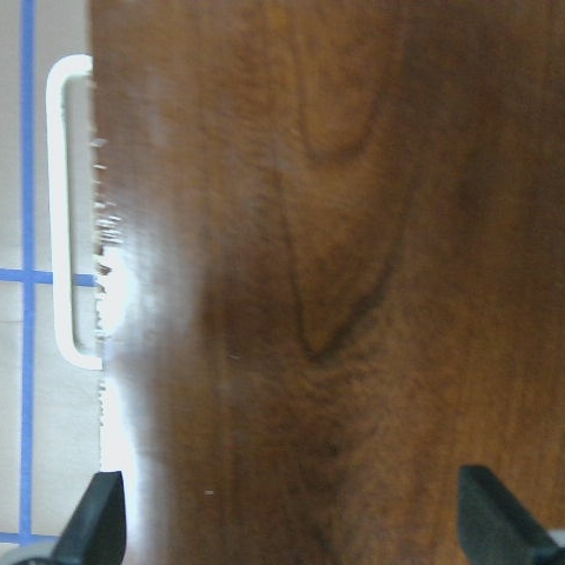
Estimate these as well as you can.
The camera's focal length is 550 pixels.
<question>What's the depth of the white handle near (60,213) in this frame, in millimeters? Answer in JSON.</question>
<answer>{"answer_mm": 453}</answer>
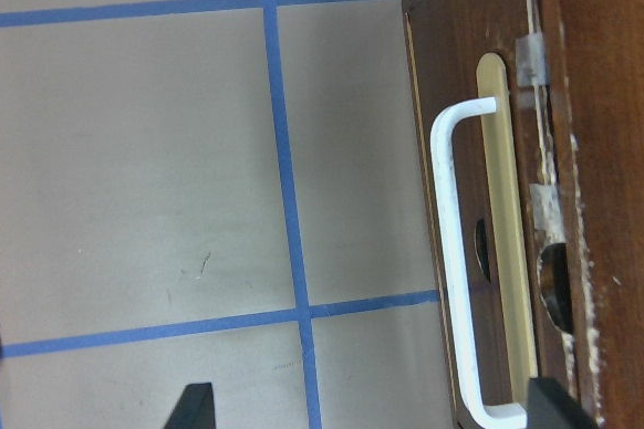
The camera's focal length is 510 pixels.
<question>What's the depth of the thin handle near (456,273) in this frame, in millimeters? Answer in JSON.</question>
<answer>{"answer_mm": 260}</answer>
